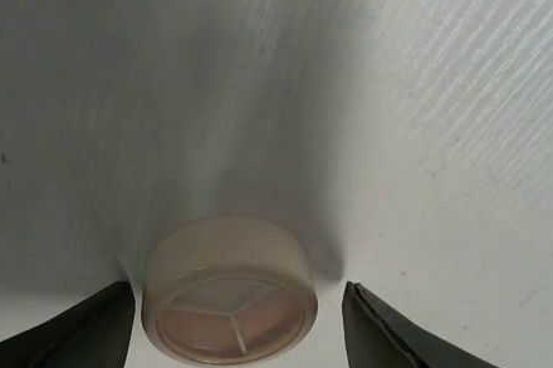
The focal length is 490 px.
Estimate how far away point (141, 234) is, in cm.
13.2
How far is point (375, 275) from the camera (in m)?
0.16
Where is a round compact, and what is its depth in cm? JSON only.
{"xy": [228, 295], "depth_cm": 13.7}
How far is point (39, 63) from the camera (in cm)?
9.8
